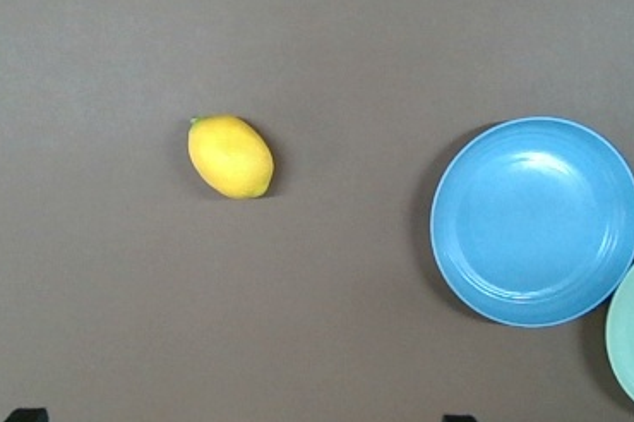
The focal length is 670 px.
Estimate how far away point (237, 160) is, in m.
0.580
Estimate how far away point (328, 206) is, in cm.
64.1
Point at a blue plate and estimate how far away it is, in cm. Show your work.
Location: (535, 210)
Endpoints: (524, 324), (547, 118)
Apparent size = sqrt((547 - 524)^2 + (324 - 118)^2) = 207 px
True size: about 19.6 cm
Depth = focal length * true size / apparent size = 670 * 19.6 / 207 = 63.4 cm
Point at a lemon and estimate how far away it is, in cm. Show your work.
Location: (232, 155)
Endpoints: (231, 115), (231, 198)
Apparent size = 198 - 115 = 83 px
True size: about 7.3 cm
Depth = focal length * true size / apparent size = 670 * 7.3 / 83 = 58.9 cm
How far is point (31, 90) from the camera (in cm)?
63.2
